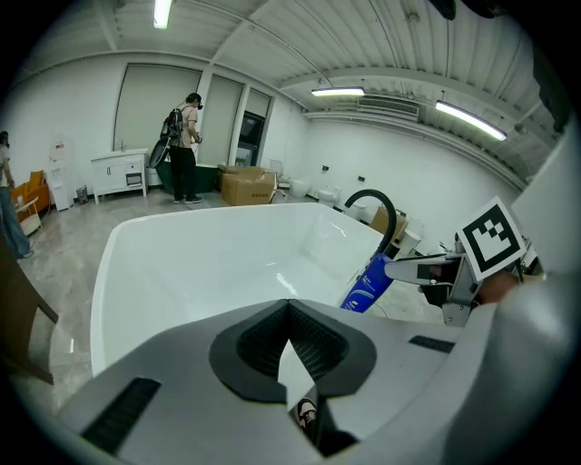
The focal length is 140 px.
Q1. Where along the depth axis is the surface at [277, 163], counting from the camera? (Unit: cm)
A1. 342 cm

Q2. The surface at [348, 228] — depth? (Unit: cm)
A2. 111 cm

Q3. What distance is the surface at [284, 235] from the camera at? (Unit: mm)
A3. 1071 mm

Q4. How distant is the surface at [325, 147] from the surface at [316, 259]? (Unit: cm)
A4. 374 cm

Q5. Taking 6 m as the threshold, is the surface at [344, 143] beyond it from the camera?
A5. no

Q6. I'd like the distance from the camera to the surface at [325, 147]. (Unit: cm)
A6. 354 cm

